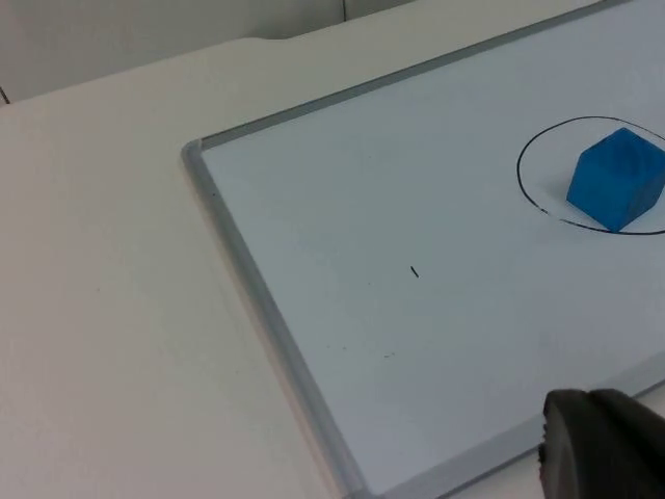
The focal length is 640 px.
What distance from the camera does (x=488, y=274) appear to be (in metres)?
0.48

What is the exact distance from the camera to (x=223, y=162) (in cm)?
58.9

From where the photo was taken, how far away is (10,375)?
45.5 centimetres

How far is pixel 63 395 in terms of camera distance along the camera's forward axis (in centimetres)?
44.1

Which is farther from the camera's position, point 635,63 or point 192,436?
point 635,63

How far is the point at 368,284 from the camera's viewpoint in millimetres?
483

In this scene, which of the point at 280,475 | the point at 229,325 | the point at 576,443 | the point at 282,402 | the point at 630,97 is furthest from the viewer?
the point at 630,97

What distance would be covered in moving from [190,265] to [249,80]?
257 mm

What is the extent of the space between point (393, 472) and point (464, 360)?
0.09 meters

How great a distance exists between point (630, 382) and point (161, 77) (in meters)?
0.54

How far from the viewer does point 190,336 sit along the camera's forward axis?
0.47 meters

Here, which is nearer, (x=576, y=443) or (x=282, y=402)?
(x=576, y=443)

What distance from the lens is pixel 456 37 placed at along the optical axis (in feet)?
2.30

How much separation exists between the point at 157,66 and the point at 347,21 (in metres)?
0.24

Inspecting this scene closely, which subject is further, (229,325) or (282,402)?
(229,325)

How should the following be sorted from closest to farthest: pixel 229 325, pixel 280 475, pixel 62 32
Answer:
pixel 280 475 < pixel 229 325 < pixel 62 32

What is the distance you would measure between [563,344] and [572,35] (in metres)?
0.39

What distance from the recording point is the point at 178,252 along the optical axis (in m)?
0.52

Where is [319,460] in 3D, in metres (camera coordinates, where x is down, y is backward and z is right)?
(0.124, -0.398, -0.011)

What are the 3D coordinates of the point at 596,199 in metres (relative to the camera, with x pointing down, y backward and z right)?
(-0.047, -0.492, 0.199)

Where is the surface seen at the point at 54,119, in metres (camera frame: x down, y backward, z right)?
(-0.145, -0.655, -0.287)

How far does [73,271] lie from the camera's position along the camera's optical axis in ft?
1.69

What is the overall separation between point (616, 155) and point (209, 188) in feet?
1.09
